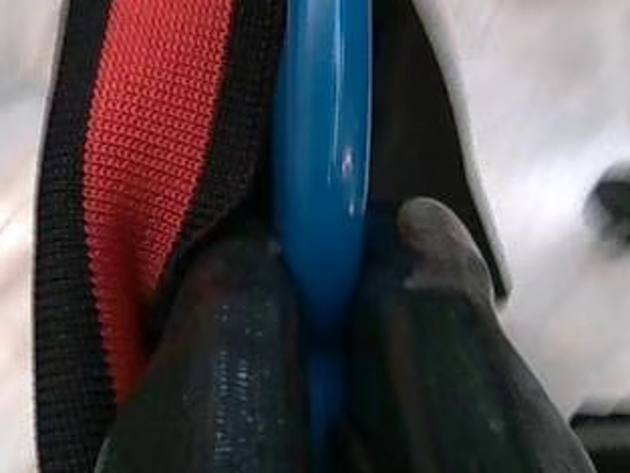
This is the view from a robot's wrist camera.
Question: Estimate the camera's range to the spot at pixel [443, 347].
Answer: approximately 69 millimeters

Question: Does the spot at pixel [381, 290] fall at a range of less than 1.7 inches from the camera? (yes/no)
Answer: no

